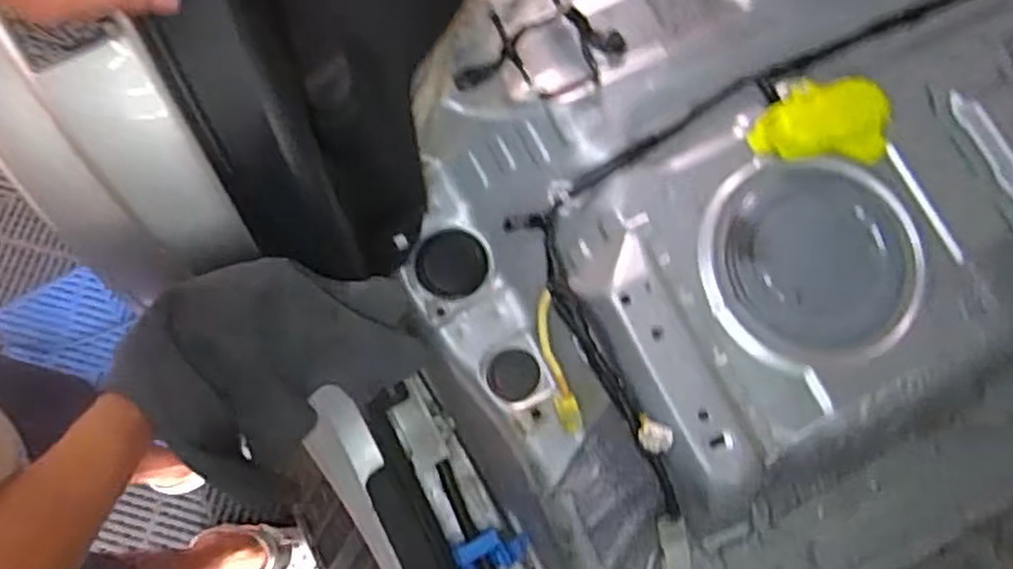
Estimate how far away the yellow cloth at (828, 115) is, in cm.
70.2
